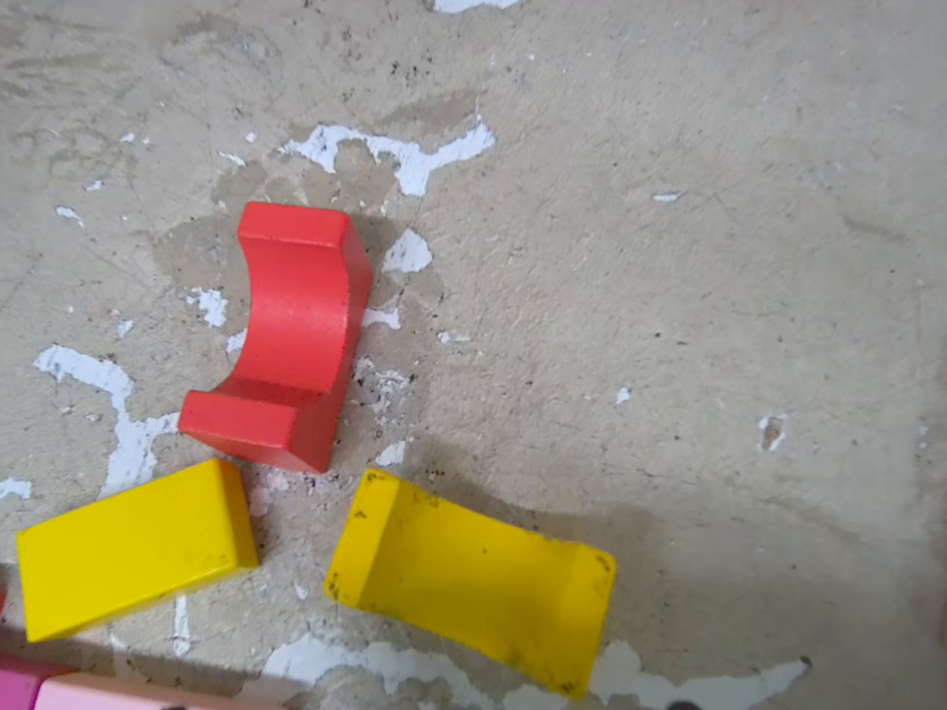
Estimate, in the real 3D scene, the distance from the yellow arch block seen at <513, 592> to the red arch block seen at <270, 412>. approx. 6.8 centimeters
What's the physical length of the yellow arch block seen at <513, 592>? approx. 5.7 centimeters
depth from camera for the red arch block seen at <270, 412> approx. 13.7 centimeters
